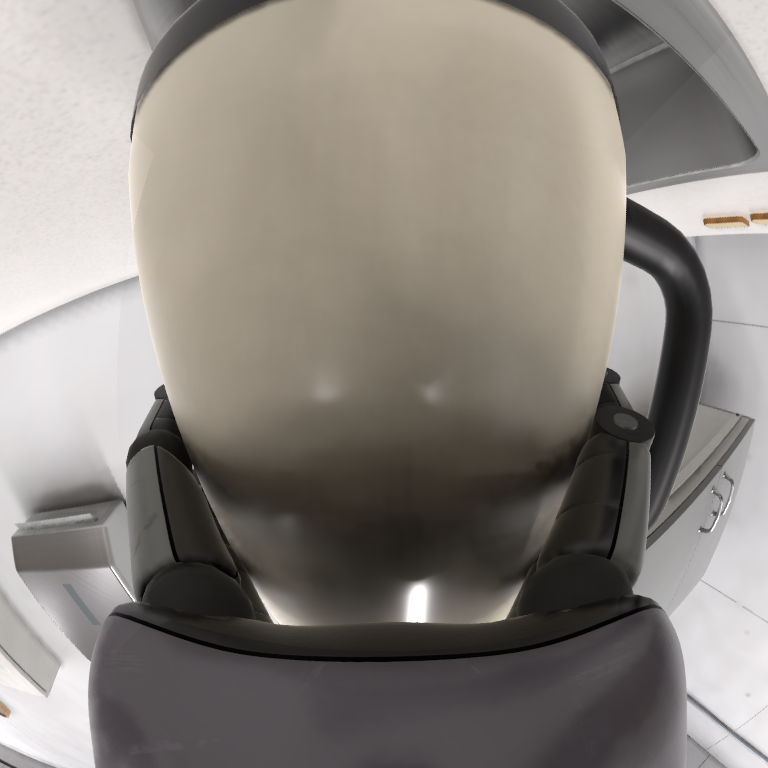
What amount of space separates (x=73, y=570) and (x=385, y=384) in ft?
2.204

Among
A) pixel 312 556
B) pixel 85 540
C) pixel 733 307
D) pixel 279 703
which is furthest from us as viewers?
pixel 733 307

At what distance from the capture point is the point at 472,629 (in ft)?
0.107

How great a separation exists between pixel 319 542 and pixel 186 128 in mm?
76

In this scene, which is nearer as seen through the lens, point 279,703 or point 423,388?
point 279,703

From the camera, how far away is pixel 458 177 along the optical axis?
1.42 inches

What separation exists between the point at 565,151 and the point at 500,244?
2.1 centimetres

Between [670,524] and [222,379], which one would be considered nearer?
[222,379]

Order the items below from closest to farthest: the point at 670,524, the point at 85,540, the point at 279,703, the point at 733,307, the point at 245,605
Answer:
the point at 279,703
the point at 245,605
the point at 85,540
the point at 670,524
the point at 733,307

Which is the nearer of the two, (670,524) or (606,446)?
(606,446)

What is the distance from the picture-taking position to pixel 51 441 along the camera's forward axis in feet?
1.333

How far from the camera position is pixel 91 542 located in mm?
364

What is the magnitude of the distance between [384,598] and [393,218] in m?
0.073

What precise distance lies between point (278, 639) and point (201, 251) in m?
0.052

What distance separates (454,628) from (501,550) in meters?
0.037

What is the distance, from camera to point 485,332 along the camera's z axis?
0.146 feet

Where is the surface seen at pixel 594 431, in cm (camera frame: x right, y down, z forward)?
(5.2, 1.2, 7.3)

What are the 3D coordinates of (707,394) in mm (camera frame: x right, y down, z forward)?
(1330, 43, 950)

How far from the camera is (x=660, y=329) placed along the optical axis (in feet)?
2.679

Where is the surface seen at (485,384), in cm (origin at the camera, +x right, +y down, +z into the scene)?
(1.5, 0.0, 4.7)

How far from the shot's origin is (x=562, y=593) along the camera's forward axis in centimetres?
3.6

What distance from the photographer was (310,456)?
51 millimetres

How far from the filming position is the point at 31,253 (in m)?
0.173
